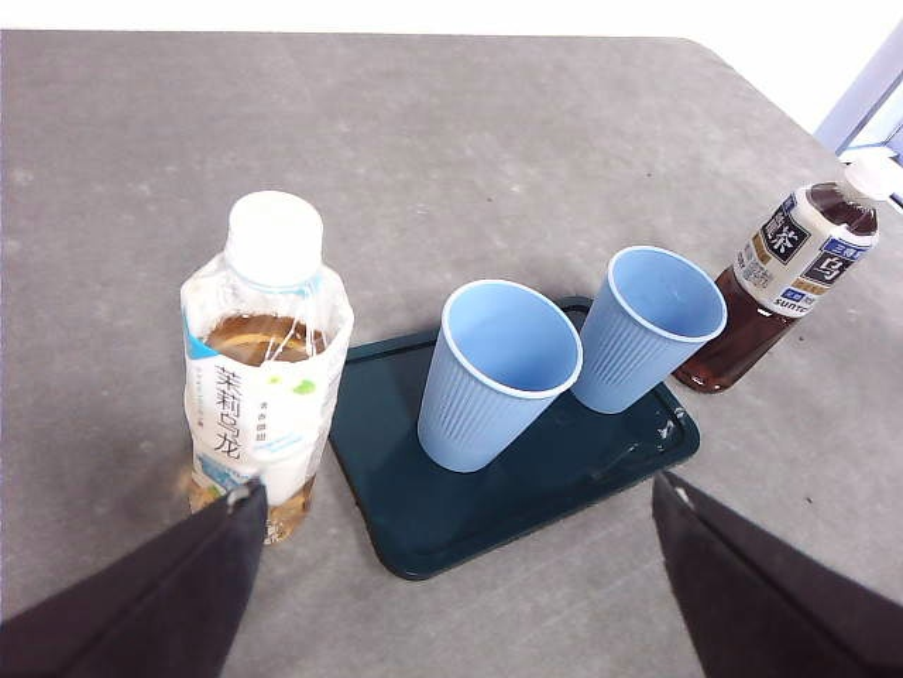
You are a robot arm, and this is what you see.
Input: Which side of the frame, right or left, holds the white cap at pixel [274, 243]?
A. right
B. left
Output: B.
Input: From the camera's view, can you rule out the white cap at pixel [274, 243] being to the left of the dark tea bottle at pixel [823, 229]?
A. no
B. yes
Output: A.
